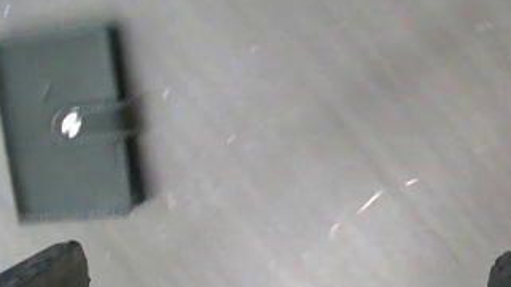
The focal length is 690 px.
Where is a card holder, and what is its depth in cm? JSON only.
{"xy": [69, 115], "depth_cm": 37.5}
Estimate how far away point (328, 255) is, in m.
0.394
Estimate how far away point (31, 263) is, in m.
0.130
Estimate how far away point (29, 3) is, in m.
0.392
